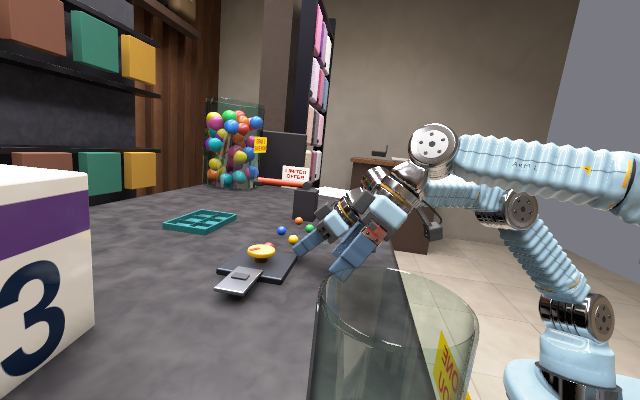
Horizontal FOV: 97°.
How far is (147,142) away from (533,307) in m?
3.657

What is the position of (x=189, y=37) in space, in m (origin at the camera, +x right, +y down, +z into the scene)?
(-1.429, -1.779, 3.125)

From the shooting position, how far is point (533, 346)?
5.481 ft

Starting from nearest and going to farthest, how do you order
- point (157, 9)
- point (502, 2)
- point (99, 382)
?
point (99, 382) → point (157, 9) → point (502, 2)

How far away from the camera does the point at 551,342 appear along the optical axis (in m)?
0.711

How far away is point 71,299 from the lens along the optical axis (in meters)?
0.327

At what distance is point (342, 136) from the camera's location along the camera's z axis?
12.529 feet

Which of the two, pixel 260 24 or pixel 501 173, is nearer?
pixel 501 173

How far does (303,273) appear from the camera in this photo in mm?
584

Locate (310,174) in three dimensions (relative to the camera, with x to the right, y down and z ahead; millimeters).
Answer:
(-84, -225, 2521)

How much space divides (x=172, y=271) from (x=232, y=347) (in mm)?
250

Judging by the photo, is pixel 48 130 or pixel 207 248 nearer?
pixel 207 248

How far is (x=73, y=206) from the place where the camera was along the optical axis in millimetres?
317

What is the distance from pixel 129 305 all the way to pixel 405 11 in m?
4.115

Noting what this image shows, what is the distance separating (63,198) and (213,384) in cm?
25.3

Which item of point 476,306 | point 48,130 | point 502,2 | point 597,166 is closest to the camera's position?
point 597,166

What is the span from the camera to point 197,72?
11.202 feet

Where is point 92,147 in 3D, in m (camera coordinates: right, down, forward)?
(-1.350, -0.312, 1.694)

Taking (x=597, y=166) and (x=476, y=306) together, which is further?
(x=476, y=306)

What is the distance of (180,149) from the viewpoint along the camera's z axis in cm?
332.4

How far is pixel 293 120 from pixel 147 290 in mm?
1738

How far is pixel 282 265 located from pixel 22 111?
1.749 meters

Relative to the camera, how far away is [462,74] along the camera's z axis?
347.6 centimetres
